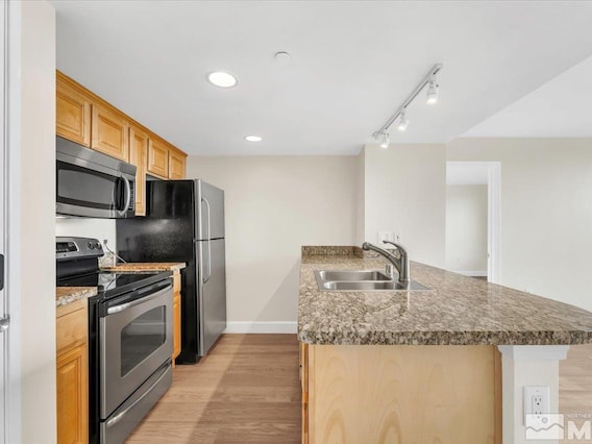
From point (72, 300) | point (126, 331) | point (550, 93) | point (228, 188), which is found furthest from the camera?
point (228, 188)

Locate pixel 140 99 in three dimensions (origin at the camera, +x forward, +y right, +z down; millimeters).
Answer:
(1958, -1027, -808)

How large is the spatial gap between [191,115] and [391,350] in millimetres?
2080

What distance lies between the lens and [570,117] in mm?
2717

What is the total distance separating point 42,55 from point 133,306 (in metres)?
1.28

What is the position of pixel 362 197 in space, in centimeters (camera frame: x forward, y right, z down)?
(306, 69, -26)

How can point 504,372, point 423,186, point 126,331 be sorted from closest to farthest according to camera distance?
point 504,372, point 126,331, point 423,186

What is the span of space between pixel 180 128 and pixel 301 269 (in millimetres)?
1584

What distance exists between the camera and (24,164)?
3.43ft

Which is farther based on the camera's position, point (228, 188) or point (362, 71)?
point (228, 188)

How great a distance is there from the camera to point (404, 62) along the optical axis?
1.47 m

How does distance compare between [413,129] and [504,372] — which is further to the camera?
[413,129]

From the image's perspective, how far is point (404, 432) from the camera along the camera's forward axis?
2.98 feet

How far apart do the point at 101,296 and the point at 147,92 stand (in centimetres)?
124

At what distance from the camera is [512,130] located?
3.12 meters

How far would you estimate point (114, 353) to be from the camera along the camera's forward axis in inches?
61.7

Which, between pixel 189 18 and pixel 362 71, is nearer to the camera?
pixel 189 18

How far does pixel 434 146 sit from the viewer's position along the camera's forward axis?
290cm

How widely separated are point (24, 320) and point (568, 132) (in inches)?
184

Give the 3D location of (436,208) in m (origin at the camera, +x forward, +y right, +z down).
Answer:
(2.89, 1.38, -0.13)

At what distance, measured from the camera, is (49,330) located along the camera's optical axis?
114cm

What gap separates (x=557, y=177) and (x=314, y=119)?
9.98ft

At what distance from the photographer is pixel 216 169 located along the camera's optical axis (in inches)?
137
